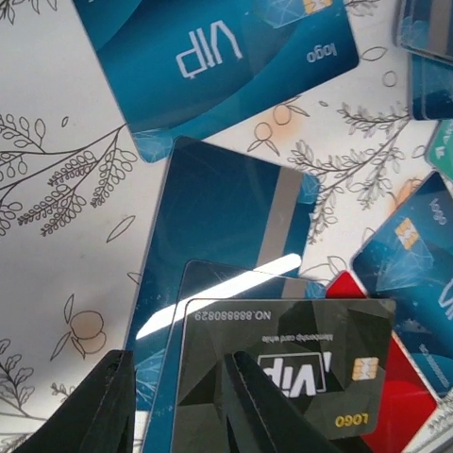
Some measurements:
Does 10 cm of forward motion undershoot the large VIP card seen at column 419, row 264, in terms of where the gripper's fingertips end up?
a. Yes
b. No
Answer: b
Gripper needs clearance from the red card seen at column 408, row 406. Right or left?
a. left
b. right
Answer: a
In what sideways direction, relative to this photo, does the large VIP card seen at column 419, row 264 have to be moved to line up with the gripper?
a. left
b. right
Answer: a
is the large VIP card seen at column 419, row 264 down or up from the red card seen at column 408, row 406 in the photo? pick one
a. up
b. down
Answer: a
